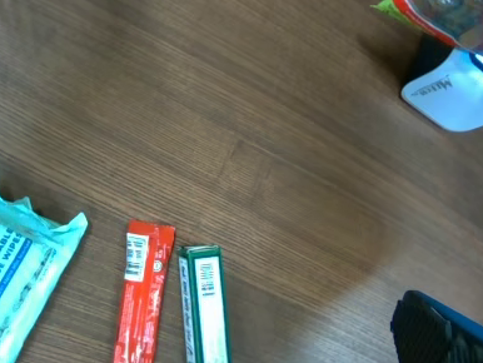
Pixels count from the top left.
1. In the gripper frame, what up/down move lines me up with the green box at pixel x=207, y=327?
144 mm down.
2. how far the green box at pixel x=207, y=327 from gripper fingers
Around 194 mm.
